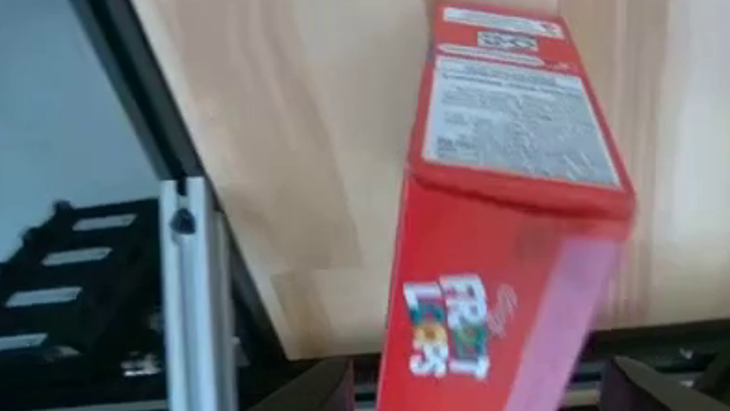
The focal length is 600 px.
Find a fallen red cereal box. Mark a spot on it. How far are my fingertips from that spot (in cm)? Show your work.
Where the fingertips would meet: pixel (480, 384), depth ≈ 10.9 cm
Fallen red cereal box: pixel (502, 222), depth ≈ 11.3 cm
Ahead = object depth - fingertip depth = 11.3 - 10.9 = 0.4 cm
Right of the fingertips ≈ 0.5 cm
Down from the fingertips ≈ -3.0 cm
Total distance = sqrt(ahead^2 + right^2 + down^2) = sqrt(0.4^2 + 0.5^2 + (-3.0)^2) = 3.1 cm
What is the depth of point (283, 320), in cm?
30.6
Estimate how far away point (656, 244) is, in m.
0.271
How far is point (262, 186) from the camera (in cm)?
25.5
